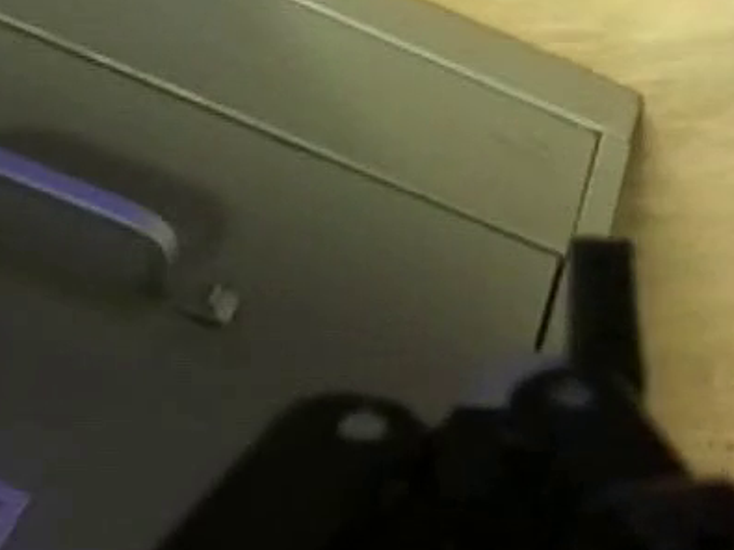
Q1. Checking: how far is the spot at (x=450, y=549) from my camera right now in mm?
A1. 117 millimetres or so.

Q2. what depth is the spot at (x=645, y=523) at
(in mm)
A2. Estimated at 97 millimetres.

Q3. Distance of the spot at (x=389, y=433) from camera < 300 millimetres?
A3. yep

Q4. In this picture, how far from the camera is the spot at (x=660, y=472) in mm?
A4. 112 millimetres.

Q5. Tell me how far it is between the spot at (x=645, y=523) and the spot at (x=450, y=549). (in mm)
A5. I'd say 24 millimetres.

